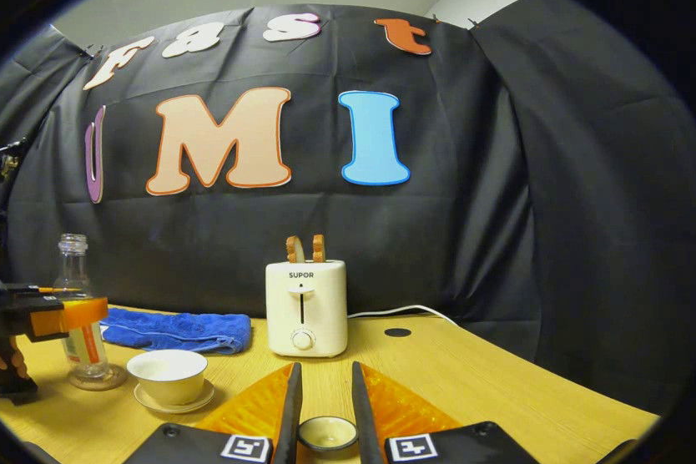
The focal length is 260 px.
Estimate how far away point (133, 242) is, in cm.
57.2
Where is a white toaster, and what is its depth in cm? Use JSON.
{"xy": [305, 283], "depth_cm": 37.7}
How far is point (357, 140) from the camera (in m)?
0.590
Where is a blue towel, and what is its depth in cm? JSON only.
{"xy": [205, 333], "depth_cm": 41.1}
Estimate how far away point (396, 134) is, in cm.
59.5
